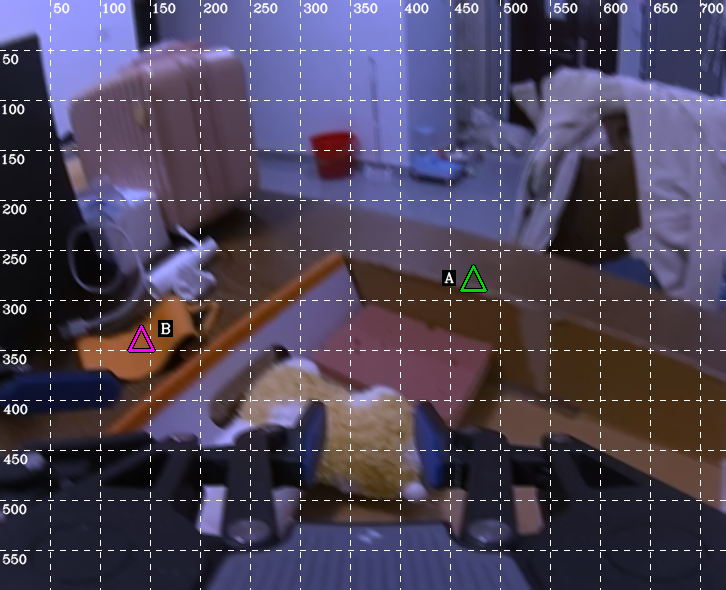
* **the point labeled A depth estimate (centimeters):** 39
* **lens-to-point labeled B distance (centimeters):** 32
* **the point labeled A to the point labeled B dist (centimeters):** 31
